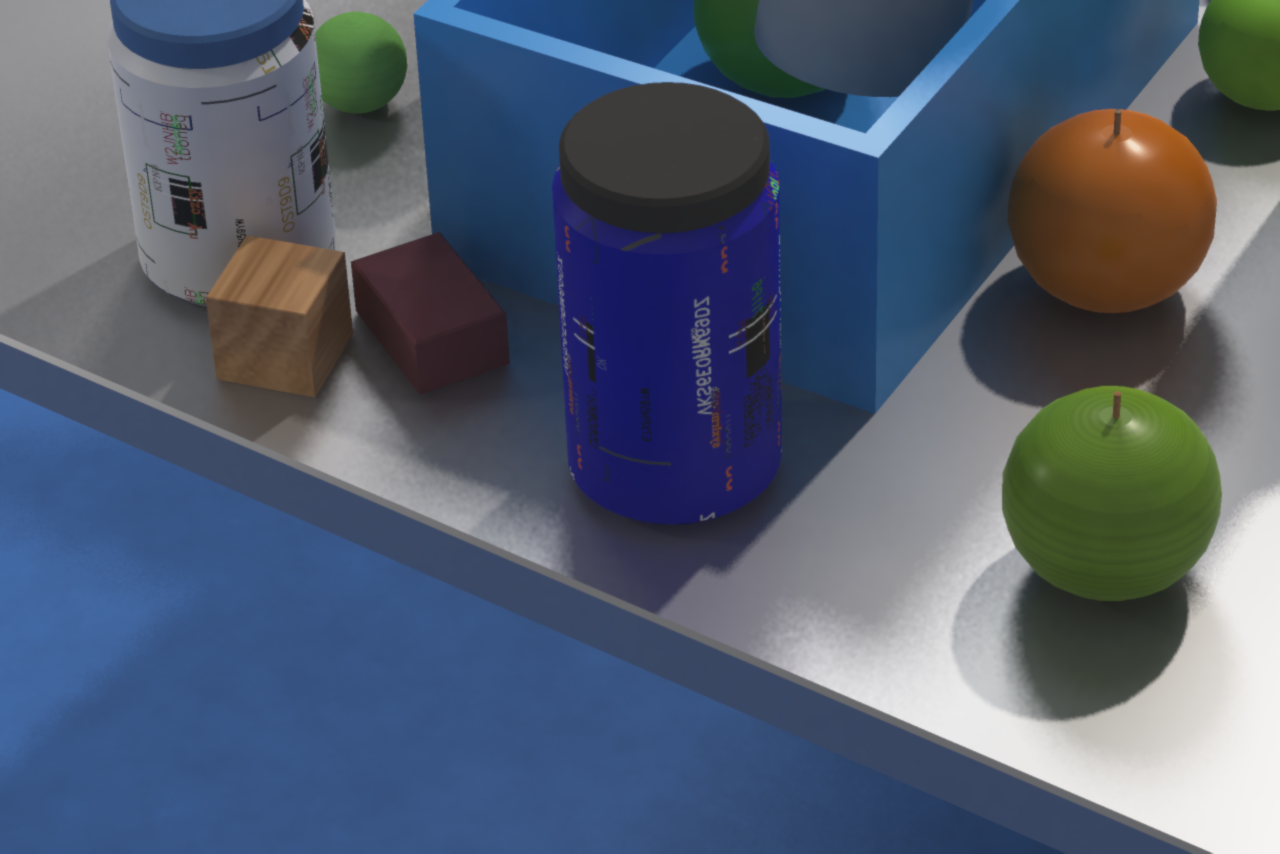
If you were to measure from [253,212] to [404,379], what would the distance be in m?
0.088

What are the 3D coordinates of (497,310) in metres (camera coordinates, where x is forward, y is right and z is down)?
(1.437, -0.055, -0.045)

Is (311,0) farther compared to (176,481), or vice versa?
(176,481)

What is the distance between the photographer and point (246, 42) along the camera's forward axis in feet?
4.616

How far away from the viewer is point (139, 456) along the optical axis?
8.783 feet

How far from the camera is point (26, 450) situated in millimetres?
2686

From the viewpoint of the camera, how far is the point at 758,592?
1.349m

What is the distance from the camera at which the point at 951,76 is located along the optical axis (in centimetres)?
138.5

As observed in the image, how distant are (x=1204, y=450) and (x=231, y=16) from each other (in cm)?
40.1

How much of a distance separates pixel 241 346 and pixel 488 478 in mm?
114

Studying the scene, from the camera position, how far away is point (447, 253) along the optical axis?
1.465 m

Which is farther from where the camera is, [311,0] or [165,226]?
[311,0]

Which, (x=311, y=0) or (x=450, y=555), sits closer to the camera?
(x=450, y=555)

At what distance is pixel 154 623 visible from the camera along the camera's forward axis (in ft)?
8.338

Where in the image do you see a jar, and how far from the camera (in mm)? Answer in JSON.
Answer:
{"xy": [669, 302], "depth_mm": 1304}

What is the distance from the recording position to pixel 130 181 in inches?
57.80

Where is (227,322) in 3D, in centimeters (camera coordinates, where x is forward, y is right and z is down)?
(143.0, -15.8, -4.0)

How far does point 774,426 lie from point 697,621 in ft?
0.273
